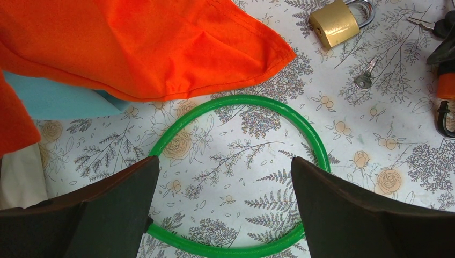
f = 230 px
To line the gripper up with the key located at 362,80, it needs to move 161 mm right.
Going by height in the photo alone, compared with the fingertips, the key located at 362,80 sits higher.
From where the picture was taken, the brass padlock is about 262 mm away.
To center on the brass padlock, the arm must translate right.
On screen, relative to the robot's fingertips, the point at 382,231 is lower.
